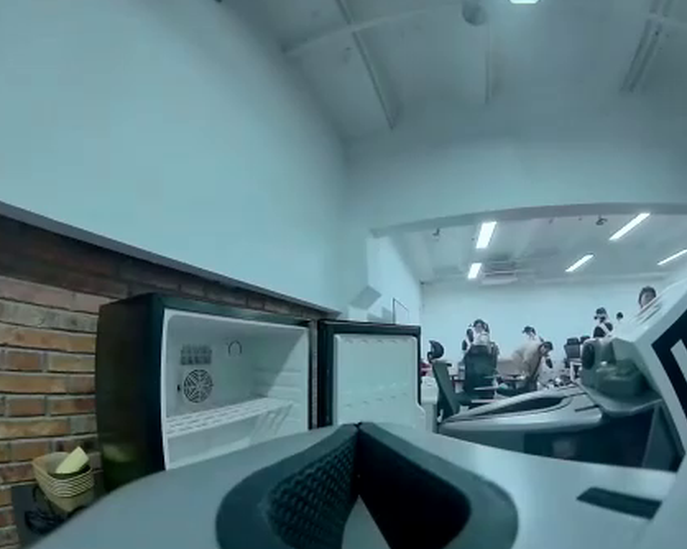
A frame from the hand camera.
Prompt: Kindly provide the distance between the spot at pixel (341, 186) and the fridge located at (207, 385). [centimetres] No need to be exact. Answer in a sentence.
Response: A straight line from the spot at pixel (341, 186) to the fridge located at (207, 385) would be 197 centimeters long.

Prompt: i need the depth for the fridge located at (207, 385)
[centimetres] No need to be exact. Answer in a sentence.
Response: The estimated depth of the fridge located at (207, 385) from the camera is 54 centimeters.

Prompt: So how far away from us is the spot at pixel (230, 444) in this picture, in centimetres? No need to be exact. Answer in a sentence.
Response: The camera's distance to the spot at pixel (230, 444) comes out to 56 centimeters.

Prompt: What's the camera's distance to the spot at pixel (143, 406), in centimetres? No need to be exact. Answer in a sentence.
Response: In this image, the depth of the spot at pixel (143, 406) is roughly 27 centimeters.

Prompt: Find the distance between the spot at pixel (341, 186) and the camera. [centimetres] No need to be exact. Answer in a sentence.
Response: The spot at pixel (341, 186) is at a depth of 217 centimeters.

Prompt: Determine the distance from the spot at pixel (364, 171) to the spot at pixel (304, 387). [centimetres] No need to be exact. Answer in a sentence.
Response: The spot at pixel (304, 387) lies at a distance from the spot at pixel (364, 171) of about 209 centimeters.

Prompt: Which is farther from the spot the photo was taken from, the spot at pixel (127, 390) or the spot at pixel (364, 171)? Answer in a sentence.
Response: When the spot at pixel (127, 390) and the spot at pixel (364, 171) are compared by camera distance, the farther is the spot at pixel (364, 171).

Prompt: The spot at pixel (449, 281) from the spot at pixel (230, 444), distance, in centimetres? No need to be exact. Answer in a sentence.
Response: Between the spot at pixel (449, 281) and the spot at pixel (230, 444), the distance is 446 centimeters.

